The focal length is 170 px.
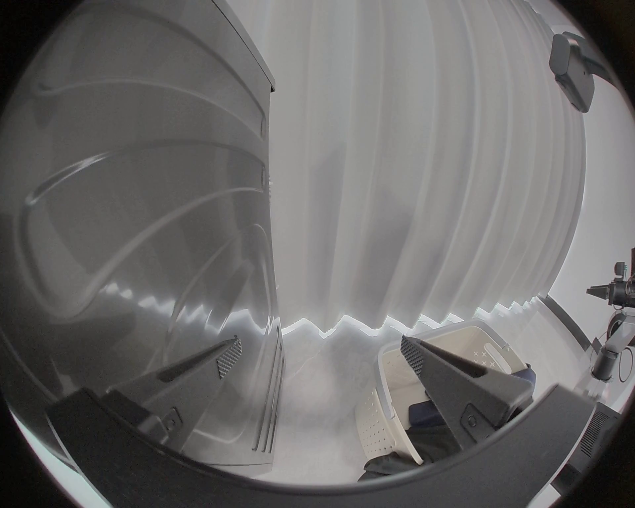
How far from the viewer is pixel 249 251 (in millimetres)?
231

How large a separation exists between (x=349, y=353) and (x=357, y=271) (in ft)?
1.129

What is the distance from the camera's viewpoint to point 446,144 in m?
0.424

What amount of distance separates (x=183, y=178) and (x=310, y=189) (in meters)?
0.455

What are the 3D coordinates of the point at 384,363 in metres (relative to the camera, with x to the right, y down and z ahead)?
(0.155, 0.253, 0.341)

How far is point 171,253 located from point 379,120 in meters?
0.601

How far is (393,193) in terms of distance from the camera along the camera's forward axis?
1.631ft

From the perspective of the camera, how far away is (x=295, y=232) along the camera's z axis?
566 mm

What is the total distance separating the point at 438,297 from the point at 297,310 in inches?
26.54

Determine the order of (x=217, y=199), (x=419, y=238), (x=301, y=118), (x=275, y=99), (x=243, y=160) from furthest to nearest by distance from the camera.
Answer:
(x=419, y=238) > (x=301, y=118) > (x=275, y=99) > (x=243, y=160) > (x=217, y=199)

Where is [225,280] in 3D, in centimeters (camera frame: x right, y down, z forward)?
(-9.4, 2.7, 16.2)

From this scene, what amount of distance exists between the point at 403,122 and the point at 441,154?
7.01 inches

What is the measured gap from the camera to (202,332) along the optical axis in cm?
11.8

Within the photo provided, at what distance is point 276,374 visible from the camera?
411 mm

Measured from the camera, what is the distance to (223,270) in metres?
0.159

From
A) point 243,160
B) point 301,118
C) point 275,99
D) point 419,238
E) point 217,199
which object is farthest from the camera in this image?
point 419,238

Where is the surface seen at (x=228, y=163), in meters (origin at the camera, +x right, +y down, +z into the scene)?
(-0.088, -0.090, 0.147)

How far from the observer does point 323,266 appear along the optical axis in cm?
58.4

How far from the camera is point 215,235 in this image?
0.141m

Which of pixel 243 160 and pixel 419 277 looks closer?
pixel 243 160

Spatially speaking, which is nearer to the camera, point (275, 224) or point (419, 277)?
point (275, 224)

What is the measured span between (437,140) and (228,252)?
26.65 inches

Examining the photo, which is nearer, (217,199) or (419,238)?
(217,199)
